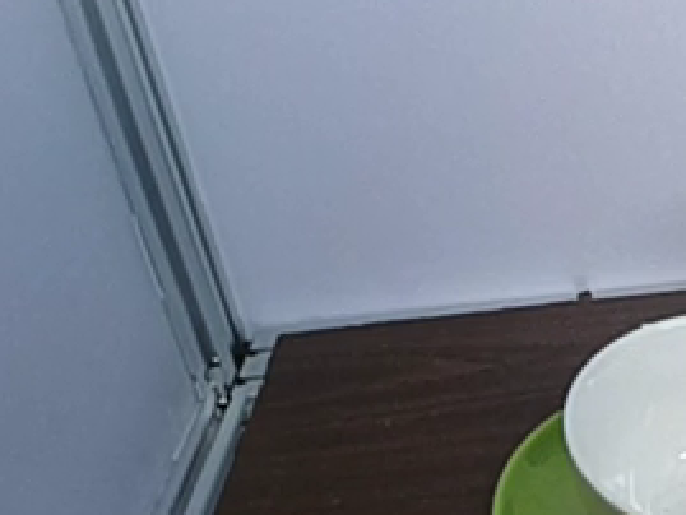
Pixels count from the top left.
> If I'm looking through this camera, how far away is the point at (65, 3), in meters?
about 0.418m
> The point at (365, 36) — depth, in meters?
about 0.448m
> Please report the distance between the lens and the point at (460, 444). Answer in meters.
about 0.369m
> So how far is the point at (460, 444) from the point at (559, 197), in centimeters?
about 16.8cm
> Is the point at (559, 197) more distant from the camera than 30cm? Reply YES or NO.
YES
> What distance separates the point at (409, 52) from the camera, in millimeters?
about 448mm
